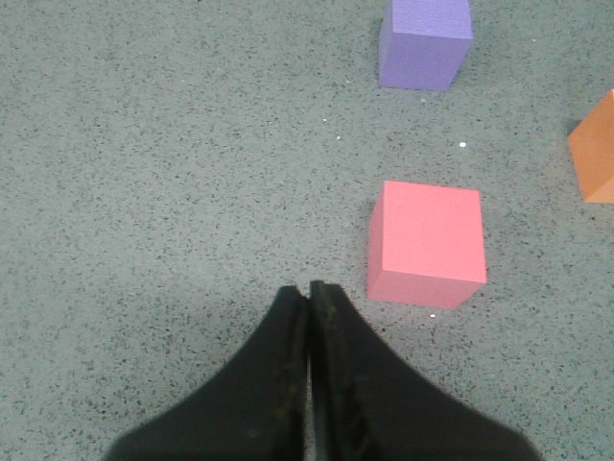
Operator: Let me know the depth of pixel (445,241).
A. 19.2 cm
B. 27.9 cm
C. 40.7 cm
D. 13.2 cm
Robot: B
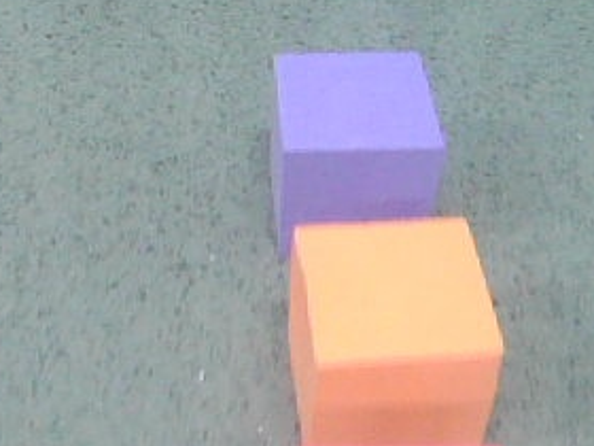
Operator: Let me know the depth of pixel (54,98).
A. 49.0 cm
B. 34.5 cm
Robot: A
